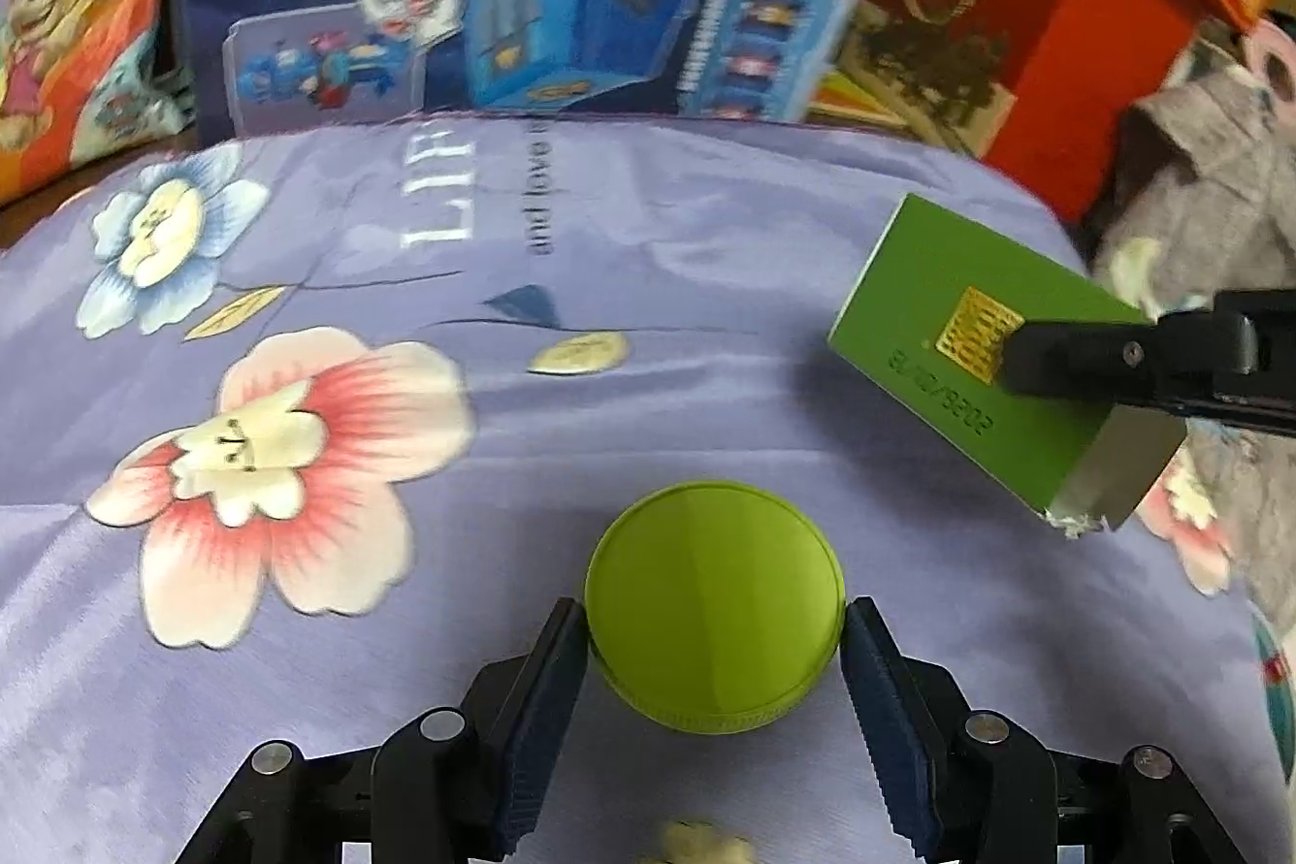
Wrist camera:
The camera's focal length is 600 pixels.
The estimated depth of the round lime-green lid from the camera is 0.12 meters.
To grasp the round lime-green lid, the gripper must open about 0.05 meters.
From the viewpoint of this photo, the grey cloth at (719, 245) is 0.32 meters away.
